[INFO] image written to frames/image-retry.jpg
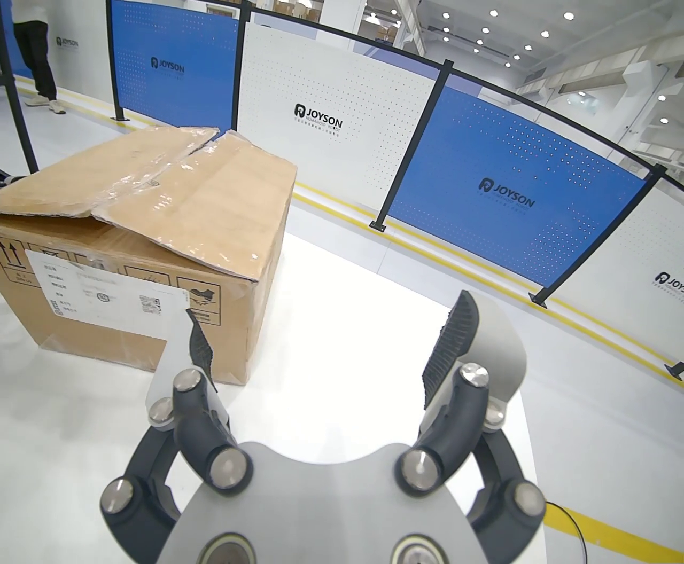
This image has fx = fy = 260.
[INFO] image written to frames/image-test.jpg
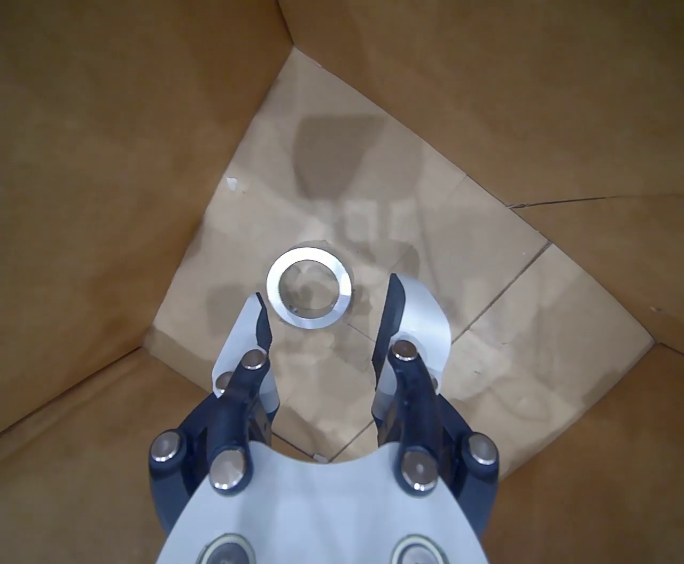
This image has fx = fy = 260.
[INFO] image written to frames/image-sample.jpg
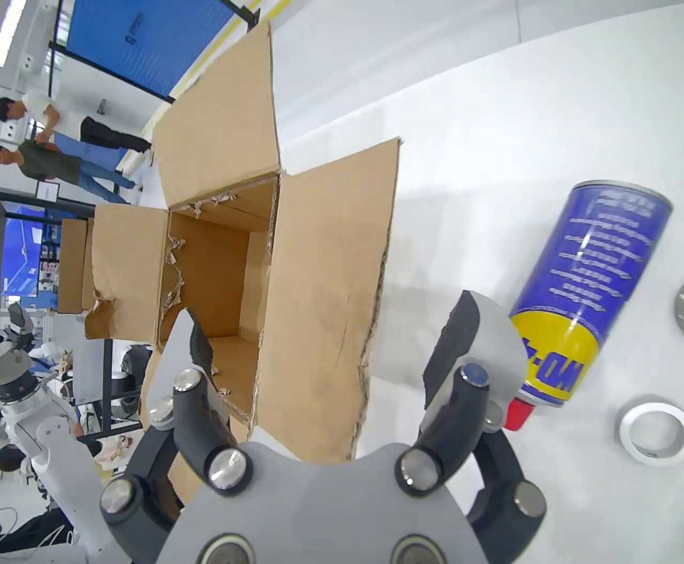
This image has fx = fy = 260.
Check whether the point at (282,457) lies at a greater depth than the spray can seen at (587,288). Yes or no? no
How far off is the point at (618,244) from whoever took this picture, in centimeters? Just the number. 15.8
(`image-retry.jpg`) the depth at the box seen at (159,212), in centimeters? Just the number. 20.7
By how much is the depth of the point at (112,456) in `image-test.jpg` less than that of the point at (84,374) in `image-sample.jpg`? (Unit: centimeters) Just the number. 66.3
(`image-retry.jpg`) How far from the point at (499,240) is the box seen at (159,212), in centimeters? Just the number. 233.9
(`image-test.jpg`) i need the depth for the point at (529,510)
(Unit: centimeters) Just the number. 16.0
